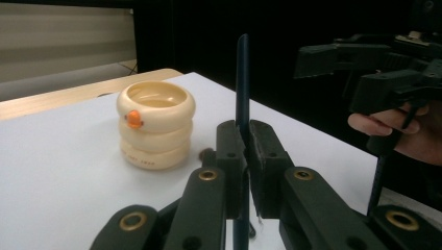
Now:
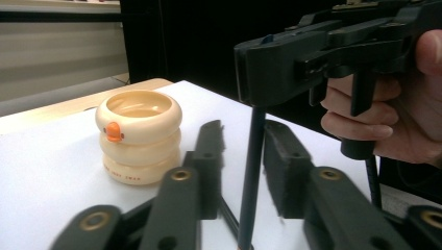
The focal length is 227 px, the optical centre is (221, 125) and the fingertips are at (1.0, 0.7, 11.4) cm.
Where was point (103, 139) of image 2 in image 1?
[122, 125]
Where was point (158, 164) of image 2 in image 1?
[171, 151]
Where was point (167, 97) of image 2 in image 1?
[182, 89]
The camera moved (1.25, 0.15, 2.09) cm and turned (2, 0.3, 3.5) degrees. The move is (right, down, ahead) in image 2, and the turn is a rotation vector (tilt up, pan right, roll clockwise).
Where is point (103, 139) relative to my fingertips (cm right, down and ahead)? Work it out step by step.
Match in image 1: (122, 125)
Lens distortion: small
With the camera's turn undone = (122, 125) rotated by (-2, -0.3, -3.5) degrees = (121, 139)
Shift in x = 121 − 103 = 18 px
Pixels from centre = 121 − 221 = -100 px
Depth = (focal length × move right − pixels from centre × move ahead) ÷ shift = (227 × 1.25 − (-100) × 2.09) ÷ 18 = (283.75 − (-209)) ÷ 18 = 492.75 ÷ 18 = 27.4 cm
Right of the camera = (x − centre x) × depth ÷ focal length = (103 − 221) × 27.4 ÷ 227 = -14.2 cm
Down from the camera = (y − centre y) × depth ÷ focal length = (139 − 125) × 27.4 ÷ 227 = 1.7 cm
From the fingertips = (right, down, depth) − fingertips = (-14.2, 1.7, 27.4) − (1.0, 0.7, 11.4) = (-15.2, 1.0, 16.0) cm
Is that point where the fingertips would close? no
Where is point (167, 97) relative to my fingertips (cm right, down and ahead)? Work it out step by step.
Match in image 1: (182, 89)
Lens distortion: small
With the camera's turn undone = (182, 89) rotated by (-2, -0.3, -3.5) degrees = (179, 100)
Shift in x = 179 − 167 = 12 px
Pixels from centre = 179 − 221 = -42 px
Depth = (focal length × move right − pixels from centre × move ahead) ÷ shift = (227 × 1.25 − (-42) × 2.09) ÷ 12 = (283.75 − (-87.78)) ÷ 12 = 371.53 ÷ 12 = 31.0 cm
Right of the camera = (x − centre x) × depth ÷ focal length = (167 − 221) × 31.0 ÷ 227 = -7.4 cm
Down from the camera = (y − centre y) × depth ÷ focal length = (97 − 125) × 31.0 ÷ 227 = -3.8 cm
From the fingertips = (right, down, depth) − fingertips = (-7.4, -3.8, 31.0) − (1.0, 0.7, 11.4) = (-8.4, -4.5, 19.6) cm
Is that point where the fingertips would close? no
